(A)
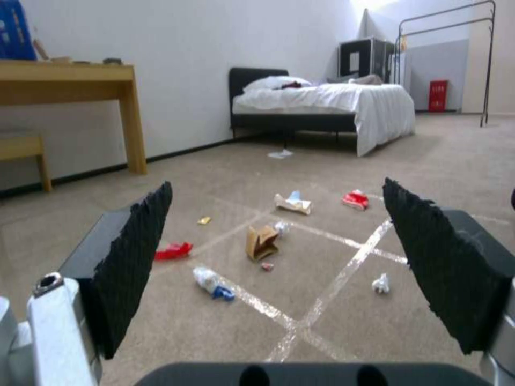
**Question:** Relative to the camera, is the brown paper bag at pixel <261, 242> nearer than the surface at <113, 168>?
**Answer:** Yes.

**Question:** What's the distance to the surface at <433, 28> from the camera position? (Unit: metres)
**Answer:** 5.72

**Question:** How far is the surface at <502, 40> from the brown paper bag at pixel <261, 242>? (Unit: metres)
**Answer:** 6.19

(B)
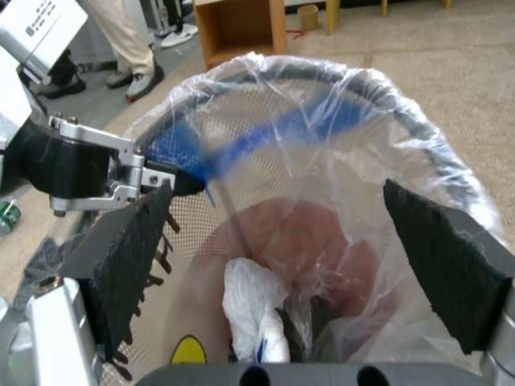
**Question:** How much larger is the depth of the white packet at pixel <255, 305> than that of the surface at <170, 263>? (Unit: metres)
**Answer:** 0.05

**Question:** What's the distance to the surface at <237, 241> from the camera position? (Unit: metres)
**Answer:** 0.30

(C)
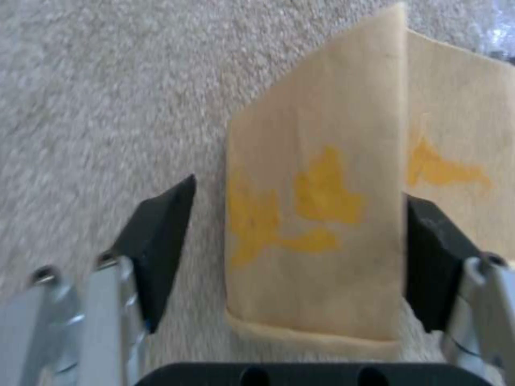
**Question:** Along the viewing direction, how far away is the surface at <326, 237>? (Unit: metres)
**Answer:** 0.08

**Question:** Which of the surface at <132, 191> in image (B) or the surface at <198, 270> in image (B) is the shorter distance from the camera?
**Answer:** surface at <132, 191> in image (B)

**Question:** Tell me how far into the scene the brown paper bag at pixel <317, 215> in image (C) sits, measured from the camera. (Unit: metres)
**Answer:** 0.08

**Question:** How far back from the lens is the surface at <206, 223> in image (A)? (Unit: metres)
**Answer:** 1.47

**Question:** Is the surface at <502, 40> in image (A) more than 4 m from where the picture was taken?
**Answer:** Yes.

